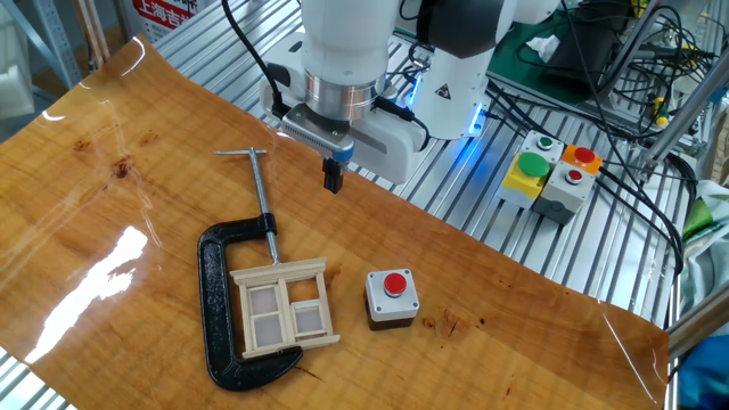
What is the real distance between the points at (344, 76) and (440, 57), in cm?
57.8
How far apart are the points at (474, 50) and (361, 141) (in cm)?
15.2
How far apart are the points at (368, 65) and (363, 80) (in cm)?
1.5
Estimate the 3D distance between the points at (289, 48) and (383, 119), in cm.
12.3
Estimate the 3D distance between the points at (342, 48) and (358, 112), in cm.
8.1
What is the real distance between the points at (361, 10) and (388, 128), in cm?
14.1
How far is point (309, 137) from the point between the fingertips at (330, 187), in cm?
10.0
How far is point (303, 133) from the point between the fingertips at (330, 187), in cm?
10.2
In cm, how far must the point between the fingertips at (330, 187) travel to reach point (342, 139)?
12.2
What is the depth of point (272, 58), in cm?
53.1
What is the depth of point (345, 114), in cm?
52.0
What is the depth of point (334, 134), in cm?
57.9
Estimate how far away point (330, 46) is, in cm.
45.7
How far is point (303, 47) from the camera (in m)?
0.498
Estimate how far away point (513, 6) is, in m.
0.474
